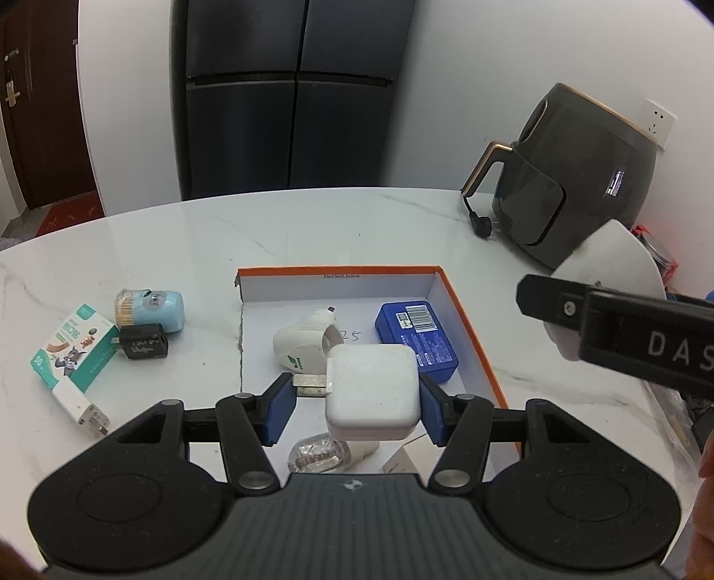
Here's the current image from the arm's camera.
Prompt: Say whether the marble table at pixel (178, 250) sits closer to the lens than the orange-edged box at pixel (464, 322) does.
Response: No

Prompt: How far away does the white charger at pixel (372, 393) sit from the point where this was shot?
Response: 0.128 m

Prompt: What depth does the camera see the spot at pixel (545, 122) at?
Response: 0.405 m

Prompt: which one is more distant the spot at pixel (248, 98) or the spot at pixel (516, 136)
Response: The spot at pixel (248, 98)

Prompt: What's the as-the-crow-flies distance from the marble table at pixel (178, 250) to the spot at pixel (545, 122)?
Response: 0.578 m

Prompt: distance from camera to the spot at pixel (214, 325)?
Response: 0.336 m

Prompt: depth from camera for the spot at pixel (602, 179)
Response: 0.368 m

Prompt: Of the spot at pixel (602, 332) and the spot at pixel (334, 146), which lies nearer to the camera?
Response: The spot at pixel (602, 332)

